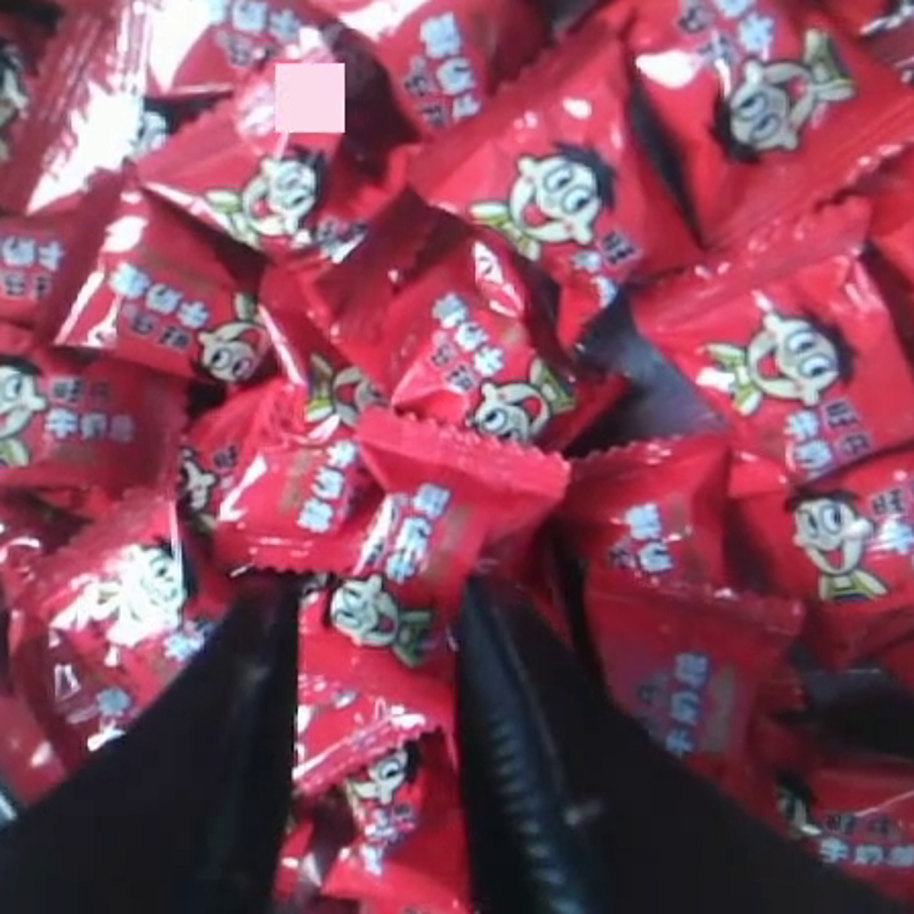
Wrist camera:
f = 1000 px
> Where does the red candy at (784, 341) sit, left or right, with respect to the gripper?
right
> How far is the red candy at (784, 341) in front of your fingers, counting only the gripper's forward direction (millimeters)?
19 millimeters
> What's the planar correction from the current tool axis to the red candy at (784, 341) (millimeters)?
right: 51 millimeters, up: 32 millimeters
